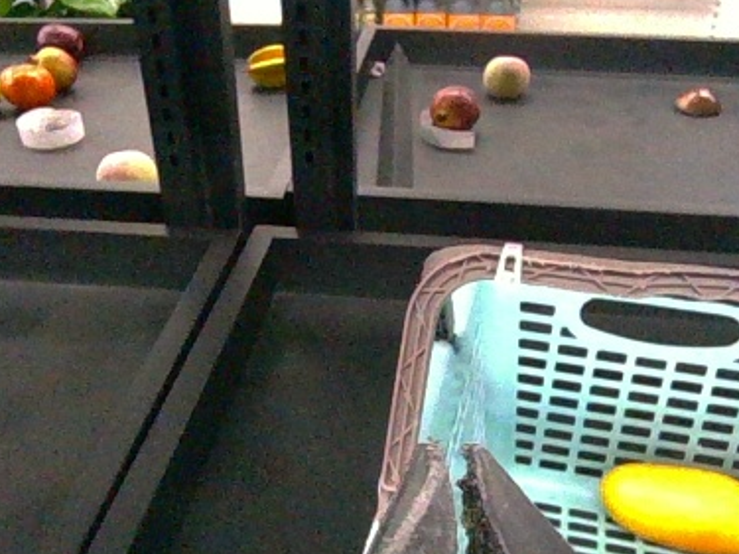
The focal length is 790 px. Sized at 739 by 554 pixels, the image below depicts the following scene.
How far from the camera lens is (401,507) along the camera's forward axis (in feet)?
0.287

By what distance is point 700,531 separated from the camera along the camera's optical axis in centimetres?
53.0

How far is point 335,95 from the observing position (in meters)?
0.803

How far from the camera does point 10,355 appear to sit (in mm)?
783

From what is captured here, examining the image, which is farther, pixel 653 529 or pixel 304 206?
pixel 304 206

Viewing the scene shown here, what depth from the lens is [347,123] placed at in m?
0.825

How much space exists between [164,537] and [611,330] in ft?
1.157

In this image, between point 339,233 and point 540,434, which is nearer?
point 540,434

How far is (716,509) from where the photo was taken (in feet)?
1.734

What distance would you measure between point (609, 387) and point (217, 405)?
1.076 ft

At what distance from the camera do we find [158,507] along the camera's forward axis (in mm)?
549

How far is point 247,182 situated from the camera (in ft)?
3.578

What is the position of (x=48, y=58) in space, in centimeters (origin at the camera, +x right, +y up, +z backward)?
(-57.1, 38.8, -140.7)

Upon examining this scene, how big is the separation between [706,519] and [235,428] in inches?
15.07

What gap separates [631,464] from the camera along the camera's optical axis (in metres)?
0.563

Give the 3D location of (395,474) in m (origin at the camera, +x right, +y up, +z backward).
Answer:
(0.011, -0.088, -0.347)

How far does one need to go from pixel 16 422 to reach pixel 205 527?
22.7 cm

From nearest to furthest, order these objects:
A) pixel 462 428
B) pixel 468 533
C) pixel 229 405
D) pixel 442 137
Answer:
pixel 468 533
pixel 462 428
pixel 229 405
pixel 442 137

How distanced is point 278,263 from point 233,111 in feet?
0.557

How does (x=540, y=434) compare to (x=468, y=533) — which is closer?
(x=468, y=533)

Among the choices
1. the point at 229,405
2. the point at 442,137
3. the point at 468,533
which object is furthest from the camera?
the point at 442,137

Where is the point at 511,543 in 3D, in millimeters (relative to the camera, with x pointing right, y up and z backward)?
(15, -28, -81)
